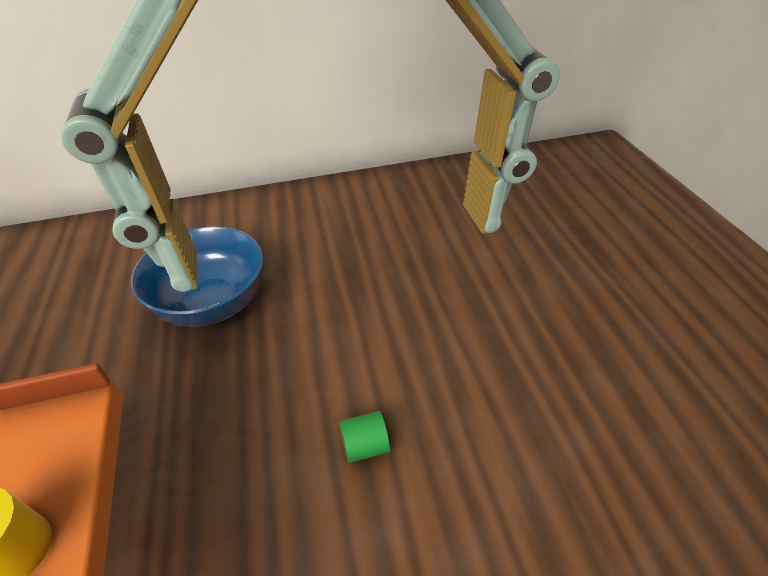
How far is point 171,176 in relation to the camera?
64.6 cm

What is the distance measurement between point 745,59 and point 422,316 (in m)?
0.703

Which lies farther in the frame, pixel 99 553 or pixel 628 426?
pixel 628 426

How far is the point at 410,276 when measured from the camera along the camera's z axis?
21.98 inches

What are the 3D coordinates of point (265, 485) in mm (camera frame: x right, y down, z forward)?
(-95, 158, 392)

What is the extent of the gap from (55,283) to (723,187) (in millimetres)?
1147

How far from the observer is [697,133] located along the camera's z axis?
85.2cm

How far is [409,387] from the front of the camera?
0.455 metres

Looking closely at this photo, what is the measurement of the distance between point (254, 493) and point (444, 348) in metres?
0.216

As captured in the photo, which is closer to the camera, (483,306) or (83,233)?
(483,306)

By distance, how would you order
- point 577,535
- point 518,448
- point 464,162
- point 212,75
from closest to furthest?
point 577,535 → point 518,448 → point 212,75 → point 464,162

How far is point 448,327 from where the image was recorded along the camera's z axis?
1.656 ft

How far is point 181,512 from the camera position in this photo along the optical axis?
0.378 metres

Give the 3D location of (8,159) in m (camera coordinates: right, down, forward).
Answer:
(-0.443, -0.152, 0.577)

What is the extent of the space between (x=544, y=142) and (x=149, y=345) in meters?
0.628

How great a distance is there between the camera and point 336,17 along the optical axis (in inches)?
22.32

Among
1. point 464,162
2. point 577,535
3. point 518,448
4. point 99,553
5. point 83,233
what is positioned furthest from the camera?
point 464,162

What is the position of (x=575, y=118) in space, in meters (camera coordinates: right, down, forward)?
(0.297, -0.263, 0.759)

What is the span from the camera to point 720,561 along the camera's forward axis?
0.350m

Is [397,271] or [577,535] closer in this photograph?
[577,535]

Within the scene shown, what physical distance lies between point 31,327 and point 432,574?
1.521 feet

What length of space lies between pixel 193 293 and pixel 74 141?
0.342m

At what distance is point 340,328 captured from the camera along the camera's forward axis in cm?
50.5
